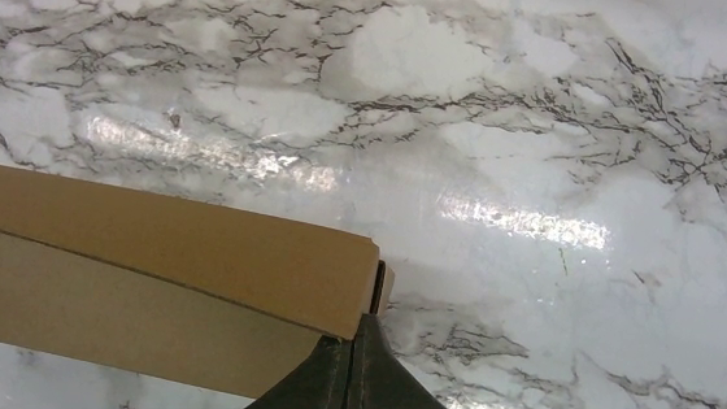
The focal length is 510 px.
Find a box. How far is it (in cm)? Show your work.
Position in the image: (182, 290)
Opposite edges: (145, 373), (179, 198)
Apparent span = sqrt((179 - 145)**2 + (373 - 198)**2) = 178 px
Real span ~ 5.7 cm
Depth = focal length * real span / apparent span = 510 * 5.7 / 178 = 16.3 cm
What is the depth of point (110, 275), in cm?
15.9
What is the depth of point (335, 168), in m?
0.25
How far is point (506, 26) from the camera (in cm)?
24.2
